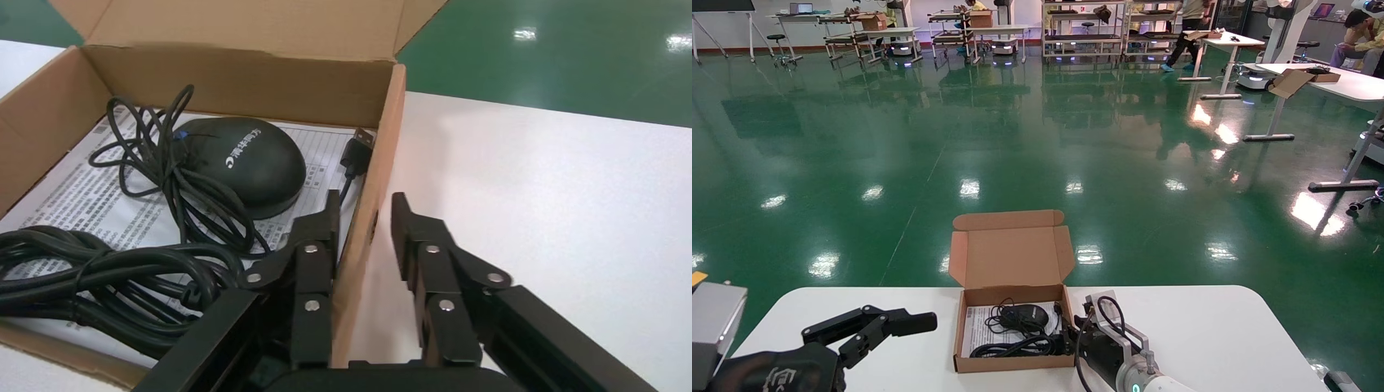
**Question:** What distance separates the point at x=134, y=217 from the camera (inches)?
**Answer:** 8.2

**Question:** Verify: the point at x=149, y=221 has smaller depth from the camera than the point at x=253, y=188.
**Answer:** Nope.

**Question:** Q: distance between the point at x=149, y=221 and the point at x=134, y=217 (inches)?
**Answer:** 0.4

